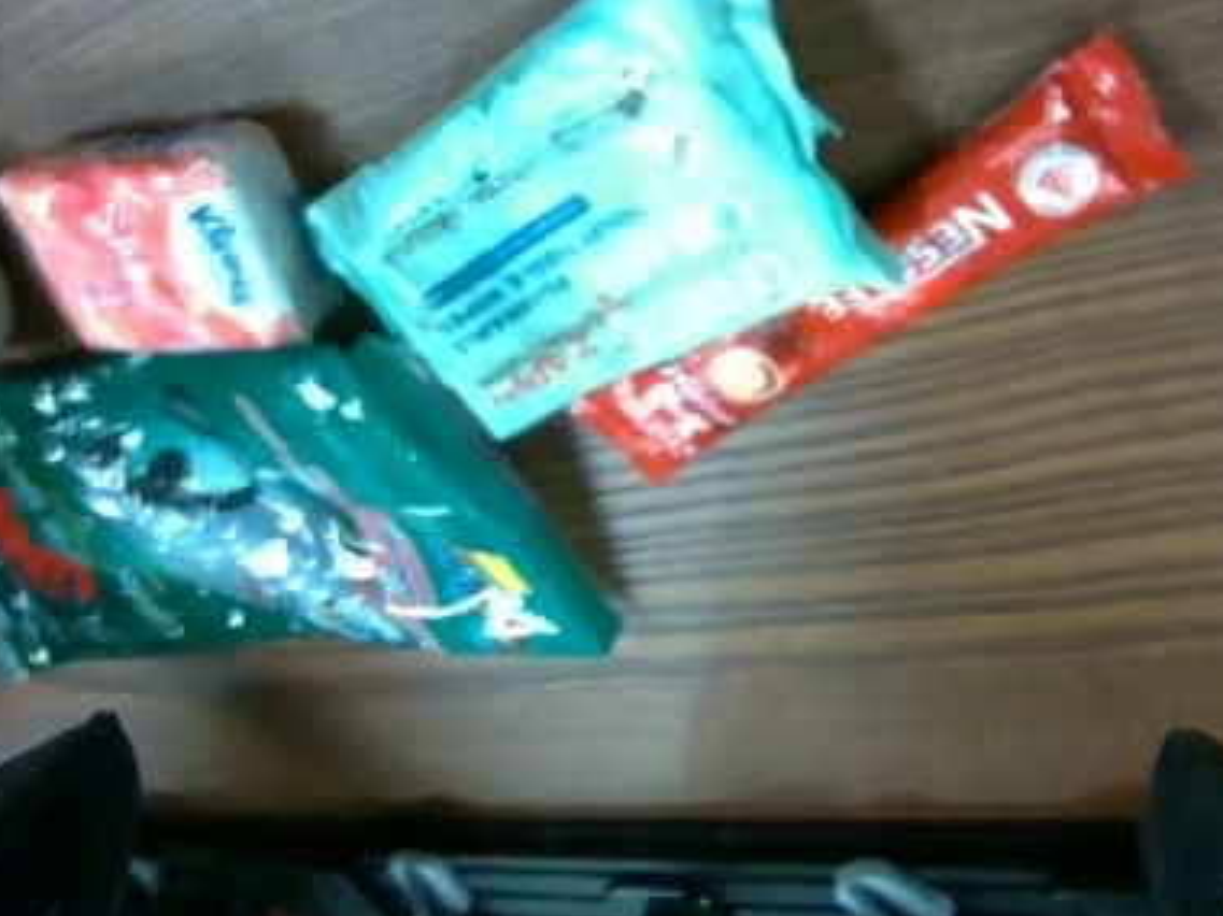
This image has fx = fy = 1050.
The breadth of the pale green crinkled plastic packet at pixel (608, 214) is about 7 centimeters.
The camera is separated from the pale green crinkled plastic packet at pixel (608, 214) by 22 centimeters.
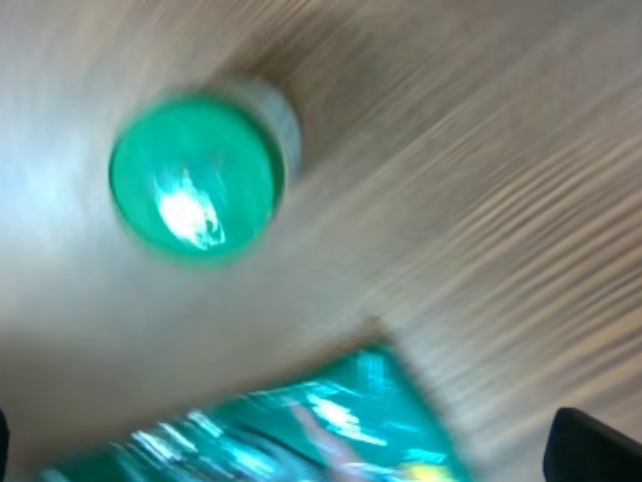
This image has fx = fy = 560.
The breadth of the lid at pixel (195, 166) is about 6 centimeters.
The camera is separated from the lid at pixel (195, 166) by 21 centimeters.
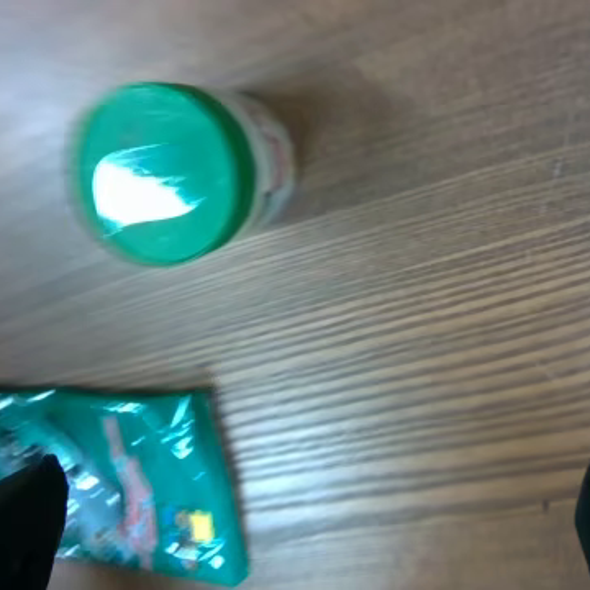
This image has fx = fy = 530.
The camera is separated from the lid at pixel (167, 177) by 19 centimeters.
